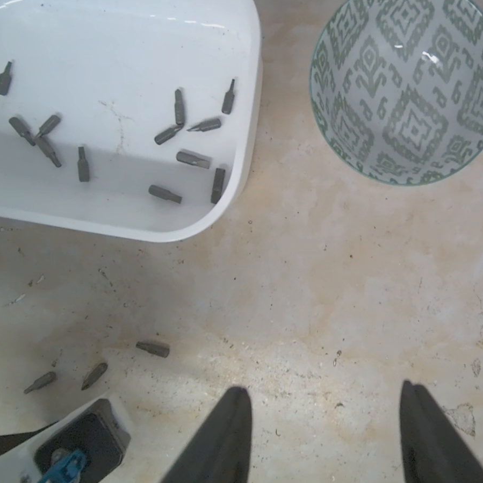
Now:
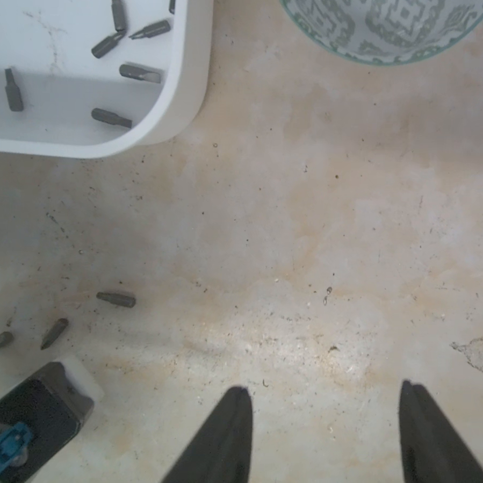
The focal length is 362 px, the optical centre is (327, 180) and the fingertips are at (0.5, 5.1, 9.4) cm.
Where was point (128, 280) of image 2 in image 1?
[164, 332]
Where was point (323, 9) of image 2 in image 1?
[349, 124]
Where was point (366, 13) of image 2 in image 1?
[383, 127]
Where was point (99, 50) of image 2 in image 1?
[160, 138]
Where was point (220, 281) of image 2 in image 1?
[244, 339]
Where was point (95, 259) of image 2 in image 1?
[137, 312]
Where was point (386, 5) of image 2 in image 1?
[400, 123]
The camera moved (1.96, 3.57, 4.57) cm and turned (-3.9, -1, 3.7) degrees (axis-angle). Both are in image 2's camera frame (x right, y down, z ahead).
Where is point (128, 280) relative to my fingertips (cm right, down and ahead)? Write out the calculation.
Match in image 1: (164, 332)
Lens distortion: small
Corrected for the turn = (164, 332) rotated by (3.9, 1, -3.7) degrees = (185, 312)
Shift in x = 185 - 128 = 57 px
Pixels from centre = 185 - 327 = -142 px
Depth = (focal length · move right - pixels from centre · move ahead) / shift = (362 · 1.96 - (-142) · 4.57) / 57 = (709.52 - (-648.94)) / 57 = 1358.46 / 57 = 23.8 cm
Right of the camera ≈ -13.1 cm
Down from the camera ≈ 6.1 cm
From the fingertips = (right, down, depth) - fingertips = (-13.1, 6.1, 23.8) - (0.5, 5.1, 9.4) = (-13.6, 1.0, 14.4) cm
If I closed now, would that point be between the fingertips? no
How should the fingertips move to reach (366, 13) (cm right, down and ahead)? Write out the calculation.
Match in image 1: (383, 127)
Lens distortion: small, but non-square pixels can throw off triangulation
Depth by eye ≈ 21.2 cm
Right of the camera ≈ 2.3 cm
Down from the camera ≈ -9.1 cm
From the fingertips = (right, down, depth) - fingertips = (2.3, -9.1, 21.2) - (0.5, 5.1, 9.4) = (1.8, -14.2, 11.8) cm
If I closed now, would that point be between the fingertips? no
